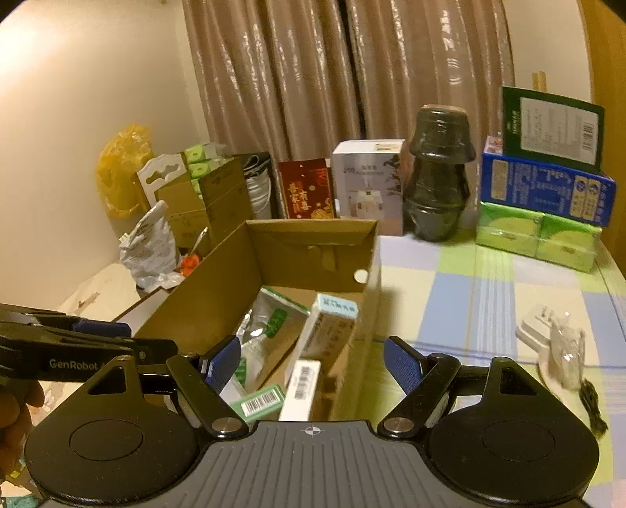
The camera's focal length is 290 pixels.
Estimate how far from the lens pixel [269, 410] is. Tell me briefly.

Measured from the camera, pixel [269, 410] is 25.3 centimeters away.

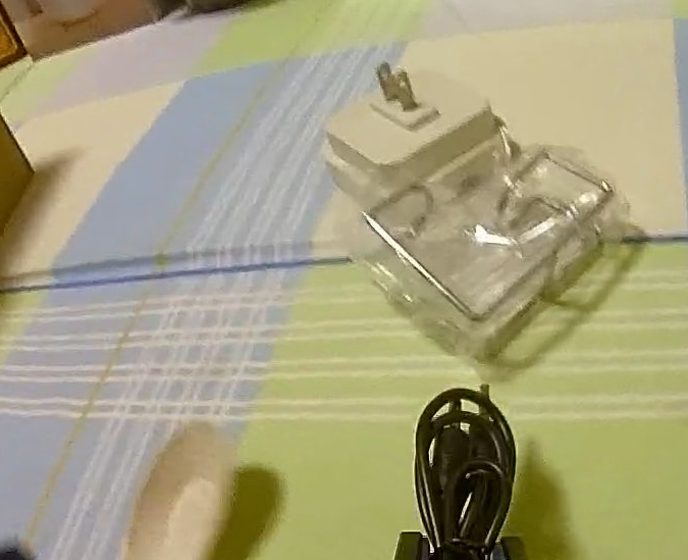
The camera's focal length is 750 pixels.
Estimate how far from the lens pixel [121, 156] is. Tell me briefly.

Measured from the camera, pixel [121, 156] is 42.6 centimeters away.

